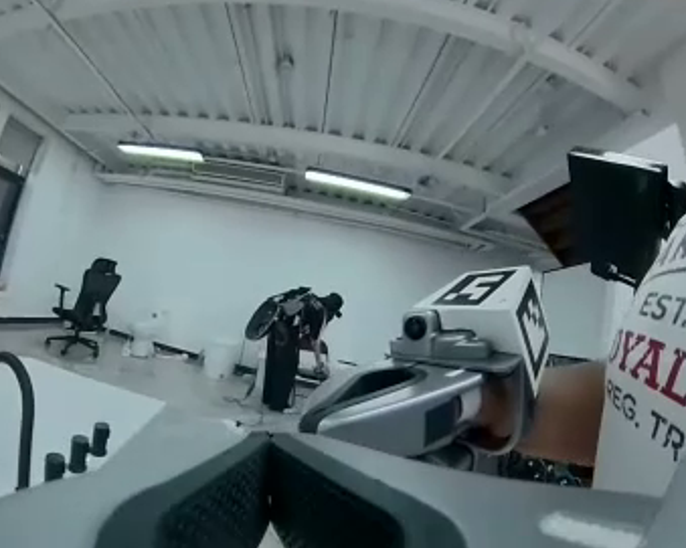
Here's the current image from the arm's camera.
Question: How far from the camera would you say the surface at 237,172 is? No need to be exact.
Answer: Approximately 365 cm.

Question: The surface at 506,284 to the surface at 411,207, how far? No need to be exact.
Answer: They're about 439 cm apart.

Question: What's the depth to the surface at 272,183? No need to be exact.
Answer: The surface at 272,183 sits about 374 cm away.

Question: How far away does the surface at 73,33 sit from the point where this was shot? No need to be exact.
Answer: 148 cm or so.

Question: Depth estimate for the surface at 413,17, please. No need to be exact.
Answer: That's 140 cm.

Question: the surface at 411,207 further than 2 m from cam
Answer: Yes.

